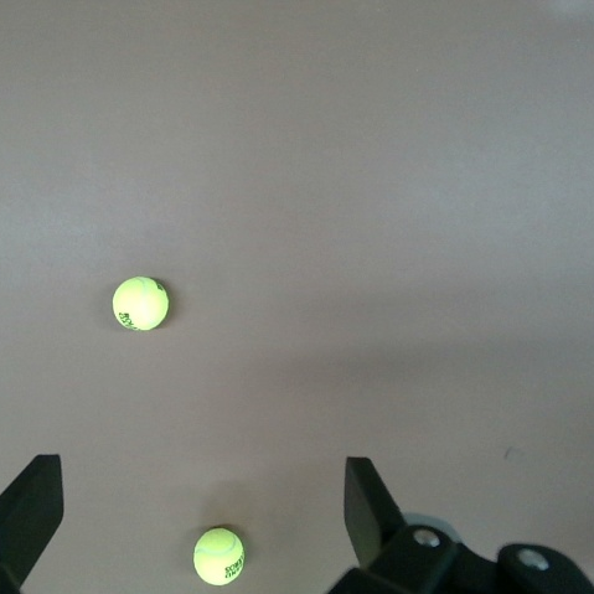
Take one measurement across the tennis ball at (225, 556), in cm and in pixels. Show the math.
Real size ≈ 6.6 cm
Opposite edges: (194, 556), (243, 556)
Size in pixels = 243 − 194 = 49 px
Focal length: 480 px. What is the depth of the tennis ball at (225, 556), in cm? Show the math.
Distance = focal length × real size / size in pixels = 480 × 6.6 / 49 = 64.7 cm
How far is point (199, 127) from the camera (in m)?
0.619
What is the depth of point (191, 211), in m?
0.630
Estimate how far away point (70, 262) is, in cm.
63.4
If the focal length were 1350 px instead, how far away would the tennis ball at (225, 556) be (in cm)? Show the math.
Distance = focal length × real size / size in pixels = 1350 × 6.6 / 49 = 181.8 cm
